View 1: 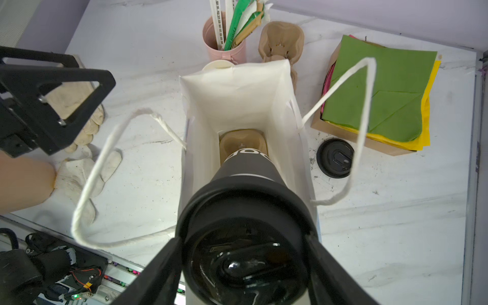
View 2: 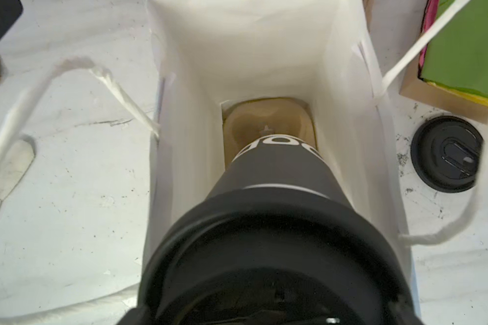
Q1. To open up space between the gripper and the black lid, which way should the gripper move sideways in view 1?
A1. left

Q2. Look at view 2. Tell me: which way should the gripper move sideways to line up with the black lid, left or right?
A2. right

